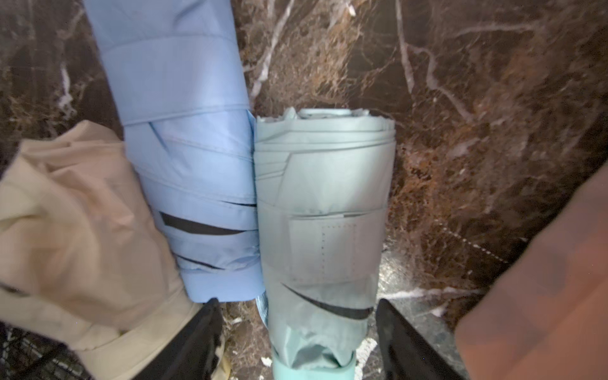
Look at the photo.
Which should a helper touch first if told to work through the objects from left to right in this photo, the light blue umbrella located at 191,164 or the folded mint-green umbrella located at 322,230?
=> The light blue umbrella
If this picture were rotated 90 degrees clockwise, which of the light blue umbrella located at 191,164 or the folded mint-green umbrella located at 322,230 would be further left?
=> The folded mint-green umbrella
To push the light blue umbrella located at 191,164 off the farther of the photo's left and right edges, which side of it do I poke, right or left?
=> Left
